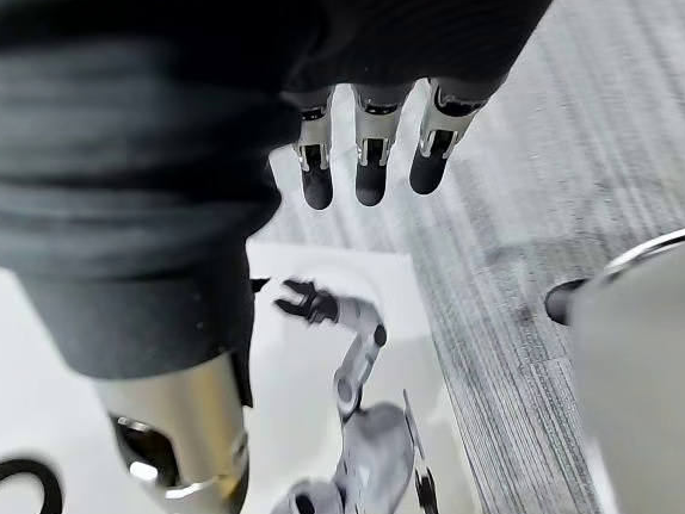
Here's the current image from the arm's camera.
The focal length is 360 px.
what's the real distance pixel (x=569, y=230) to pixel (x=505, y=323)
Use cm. About 15.8cm
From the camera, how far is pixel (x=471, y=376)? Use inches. About 21.9in
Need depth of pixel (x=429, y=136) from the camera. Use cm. About 14.2cm
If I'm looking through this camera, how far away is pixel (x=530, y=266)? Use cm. About 51.2cm
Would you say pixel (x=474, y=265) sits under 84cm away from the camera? Yes
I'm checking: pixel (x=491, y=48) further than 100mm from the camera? No
